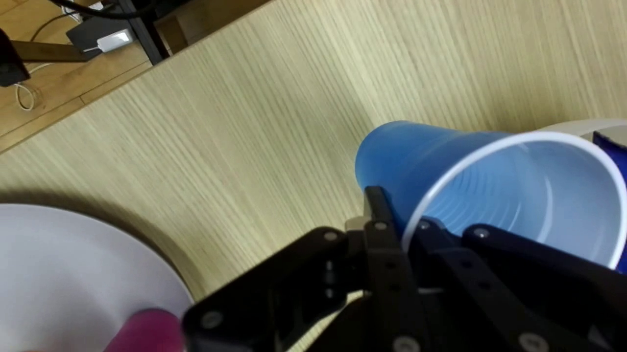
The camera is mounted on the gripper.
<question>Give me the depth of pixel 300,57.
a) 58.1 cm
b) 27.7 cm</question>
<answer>b</answer>
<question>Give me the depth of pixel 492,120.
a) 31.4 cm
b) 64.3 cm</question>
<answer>a</answer>
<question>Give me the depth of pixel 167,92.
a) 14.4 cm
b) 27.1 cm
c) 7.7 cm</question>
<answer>b</answer>
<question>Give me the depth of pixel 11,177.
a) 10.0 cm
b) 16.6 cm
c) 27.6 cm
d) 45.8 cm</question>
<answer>c</answer>
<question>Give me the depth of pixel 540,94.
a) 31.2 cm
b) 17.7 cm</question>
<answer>a</answer>
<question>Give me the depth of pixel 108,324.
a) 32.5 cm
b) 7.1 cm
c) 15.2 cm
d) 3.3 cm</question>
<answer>a</answer>
